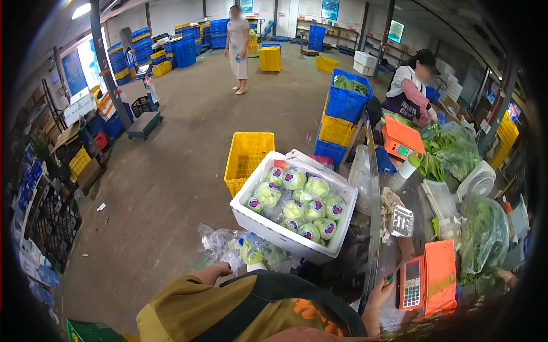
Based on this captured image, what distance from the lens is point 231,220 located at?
56.41 inches

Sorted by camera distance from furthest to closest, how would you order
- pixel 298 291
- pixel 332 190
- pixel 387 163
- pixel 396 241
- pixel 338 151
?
pixel 338 151
pixel 332 190
pixel 387 163
pixel 396 241
pixel 298 291

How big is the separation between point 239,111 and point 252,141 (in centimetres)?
103.8

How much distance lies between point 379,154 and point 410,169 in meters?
0.21

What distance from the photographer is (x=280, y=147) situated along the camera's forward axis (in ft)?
6.34

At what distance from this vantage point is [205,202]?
1.56 meters

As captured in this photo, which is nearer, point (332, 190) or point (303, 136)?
point (332, 190)

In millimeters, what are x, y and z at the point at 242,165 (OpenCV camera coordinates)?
(-294, -69, 1782)

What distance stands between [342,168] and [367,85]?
900 millimetres

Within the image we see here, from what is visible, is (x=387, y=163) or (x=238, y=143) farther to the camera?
(x=238, y=143)

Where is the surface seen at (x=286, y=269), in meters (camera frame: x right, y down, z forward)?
(0.097, 0.614, 0.978)

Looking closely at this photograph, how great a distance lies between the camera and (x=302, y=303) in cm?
24.2

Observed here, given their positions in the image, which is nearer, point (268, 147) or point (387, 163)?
point (387, 163)

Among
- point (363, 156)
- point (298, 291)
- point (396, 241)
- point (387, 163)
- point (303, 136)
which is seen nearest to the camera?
point (298, 291)

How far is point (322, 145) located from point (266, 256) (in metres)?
1.17

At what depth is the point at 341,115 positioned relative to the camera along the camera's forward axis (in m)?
1.37

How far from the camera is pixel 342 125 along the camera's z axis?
4.711ft

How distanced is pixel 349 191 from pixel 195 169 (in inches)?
60.32

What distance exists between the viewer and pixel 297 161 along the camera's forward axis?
3.401 ft

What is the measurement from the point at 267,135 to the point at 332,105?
2.239ft

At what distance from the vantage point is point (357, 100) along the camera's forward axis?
120.7 cm

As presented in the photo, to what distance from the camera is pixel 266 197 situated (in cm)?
90.7

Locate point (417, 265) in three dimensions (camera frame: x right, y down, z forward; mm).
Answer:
(562, 359, 418)
